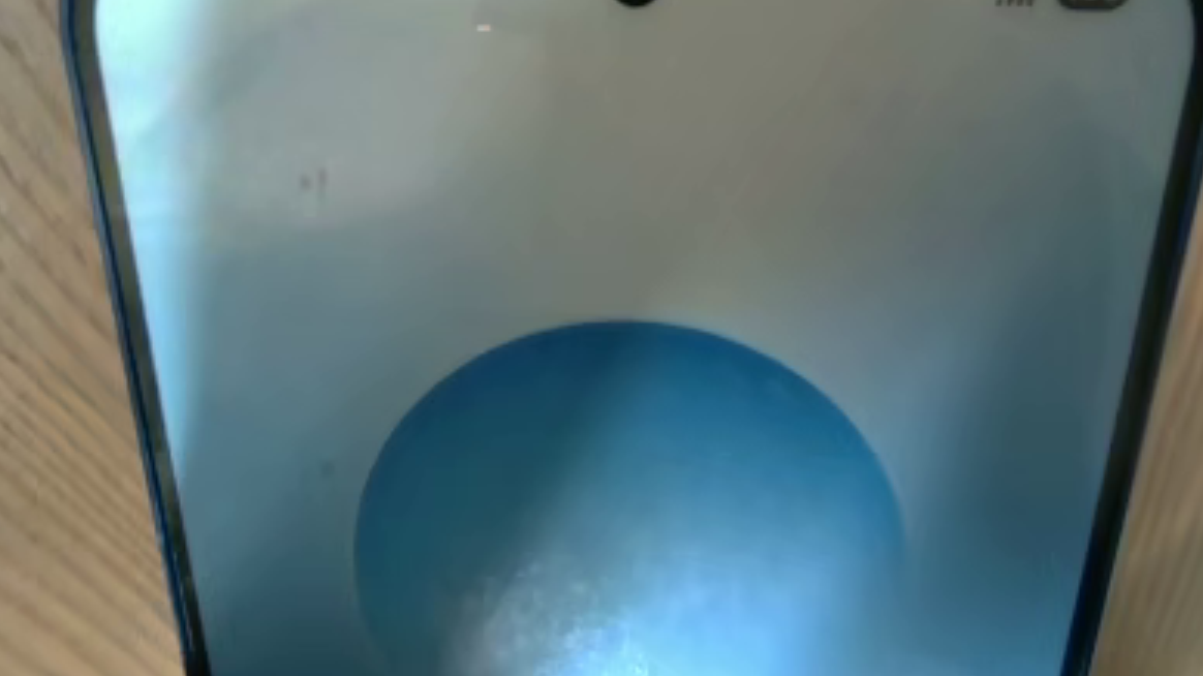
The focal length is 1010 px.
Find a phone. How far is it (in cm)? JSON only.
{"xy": [643, 200], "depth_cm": 6.9}
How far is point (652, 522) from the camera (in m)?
0.078
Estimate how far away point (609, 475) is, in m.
0.077
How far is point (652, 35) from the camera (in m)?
0.065
